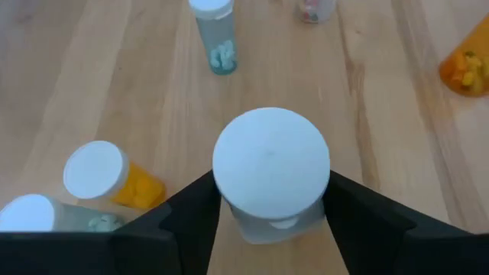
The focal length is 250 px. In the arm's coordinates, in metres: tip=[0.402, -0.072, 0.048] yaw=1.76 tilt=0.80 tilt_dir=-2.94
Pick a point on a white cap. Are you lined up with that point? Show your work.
White cap: at (271, 163)
Going straight down, the gripper lands at: (269, 183)
Offset right in the image ≈ 0.000 m
Offset up in the image ≈ -0.002 m
Image right, in the arm's axes = (cos(yaw), sin(yaw)) = (cos(1.76), sin(1.76)) = (-0.188, 0.982)
Image up, in the arm's axes = (-sin(yaw), cos(yaw)) = (-0.982, -0.188)
Move = offset right · image right + offset up · image up = 0.000 · (-0.188, 0.982) + (-0.002) · (-0.982, -0.188) = (0.002, 0.000) m
New position = tip + move = (0.402, -0.072) + (0.002, 0.000) = (0.404, -0.072) m
Distance to move = √(0.002² + 0.000²) = 0.002 m
Lined up (within 0.02 m)? 0.002 < 0.02, so yes
